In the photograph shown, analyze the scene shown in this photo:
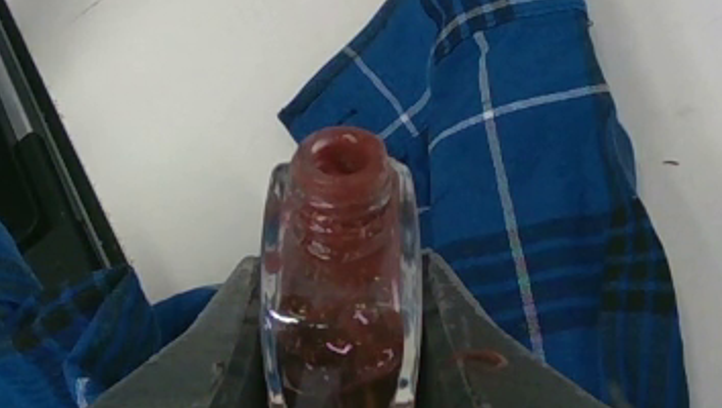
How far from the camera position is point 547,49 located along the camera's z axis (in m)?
0.314

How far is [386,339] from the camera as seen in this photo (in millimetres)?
118

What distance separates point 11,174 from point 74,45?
0.080 meters

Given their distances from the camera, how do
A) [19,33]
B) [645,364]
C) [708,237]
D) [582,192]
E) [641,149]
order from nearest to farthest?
1. [645,364]
2. [582,192]
3. [708,237]
4. [641,149]
5. [19,33]

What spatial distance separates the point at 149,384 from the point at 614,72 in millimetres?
304

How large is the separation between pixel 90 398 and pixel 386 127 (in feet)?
0.633

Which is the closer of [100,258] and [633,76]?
[633,76]

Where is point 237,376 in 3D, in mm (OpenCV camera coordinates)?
(-13, 18, 93)

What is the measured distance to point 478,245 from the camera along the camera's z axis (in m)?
0.301

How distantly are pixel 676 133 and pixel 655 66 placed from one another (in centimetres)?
3.1

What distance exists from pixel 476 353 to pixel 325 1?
35.1 centimetres

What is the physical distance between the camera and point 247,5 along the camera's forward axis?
1.463ft

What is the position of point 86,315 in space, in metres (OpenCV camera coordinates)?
(-0.076, 0.031, 0.245)

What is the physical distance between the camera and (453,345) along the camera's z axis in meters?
0.102

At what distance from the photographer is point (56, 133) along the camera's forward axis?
46.7 cm

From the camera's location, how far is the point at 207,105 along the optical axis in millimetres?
431

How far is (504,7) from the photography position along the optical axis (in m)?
0.325

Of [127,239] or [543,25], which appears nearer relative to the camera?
[543,25]

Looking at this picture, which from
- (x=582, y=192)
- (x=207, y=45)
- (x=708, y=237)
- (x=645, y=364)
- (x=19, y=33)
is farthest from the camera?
(x=19, y=33)

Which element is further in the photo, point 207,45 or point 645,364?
point 207,45

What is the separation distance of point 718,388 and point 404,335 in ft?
0.722

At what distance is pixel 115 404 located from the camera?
85mm

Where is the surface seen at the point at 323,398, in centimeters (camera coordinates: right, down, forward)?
(-0.5, 2.7, 12.2)
